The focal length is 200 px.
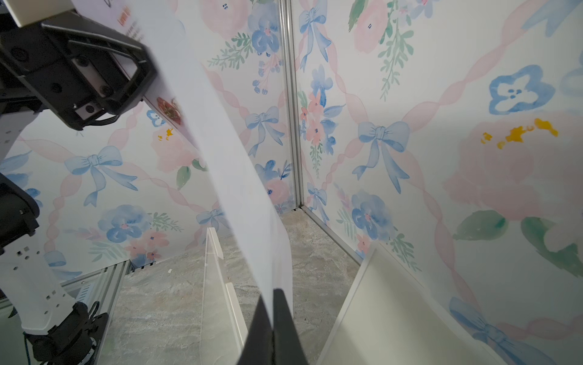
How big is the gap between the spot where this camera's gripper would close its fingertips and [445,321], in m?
0.230

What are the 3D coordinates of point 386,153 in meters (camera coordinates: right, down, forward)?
(0.261, -0.066, 0.494)

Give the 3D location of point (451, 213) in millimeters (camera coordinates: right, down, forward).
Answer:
(337, 55, 395)

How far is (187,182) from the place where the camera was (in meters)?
0.751

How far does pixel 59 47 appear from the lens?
14.1cm

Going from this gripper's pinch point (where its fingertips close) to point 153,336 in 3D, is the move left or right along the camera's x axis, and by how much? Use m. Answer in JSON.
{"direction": "left", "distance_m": 0.319}

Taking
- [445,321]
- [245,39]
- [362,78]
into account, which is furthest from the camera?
[245,39]

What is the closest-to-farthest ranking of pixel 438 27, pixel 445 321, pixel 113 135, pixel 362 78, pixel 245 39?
pixel 445 321
pixel 438 27
pixel 362 78
pixel 113 135
pixel 245 39

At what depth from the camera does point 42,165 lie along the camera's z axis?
0.579m

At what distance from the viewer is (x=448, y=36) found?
33.4 cm

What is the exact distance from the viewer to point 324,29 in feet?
1.882

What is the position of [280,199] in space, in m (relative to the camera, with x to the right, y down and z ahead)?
(0.007, 0.072, 0.957)

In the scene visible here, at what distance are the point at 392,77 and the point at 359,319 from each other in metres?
0.445

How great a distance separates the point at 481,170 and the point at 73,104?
535mm

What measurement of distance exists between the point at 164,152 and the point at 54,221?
1.250 feet

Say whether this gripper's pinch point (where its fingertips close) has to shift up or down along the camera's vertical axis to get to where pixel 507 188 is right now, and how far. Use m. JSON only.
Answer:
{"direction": "up", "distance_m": 0.042}

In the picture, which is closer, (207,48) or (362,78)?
(362,78)

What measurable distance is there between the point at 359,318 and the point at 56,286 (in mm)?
594

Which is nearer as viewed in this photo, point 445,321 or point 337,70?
point 445,321

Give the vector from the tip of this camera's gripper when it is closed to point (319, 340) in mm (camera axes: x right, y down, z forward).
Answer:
(93, 286, 372)

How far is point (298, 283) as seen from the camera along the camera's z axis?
599 millimetres

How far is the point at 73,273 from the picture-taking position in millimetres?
710

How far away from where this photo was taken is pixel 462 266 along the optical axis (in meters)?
0.402

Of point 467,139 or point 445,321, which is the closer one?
point 445,321

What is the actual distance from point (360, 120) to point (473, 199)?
0.940 ft

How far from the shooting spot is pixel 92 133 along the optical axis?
0.599m

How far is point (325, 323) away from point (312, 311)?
1.63 inches
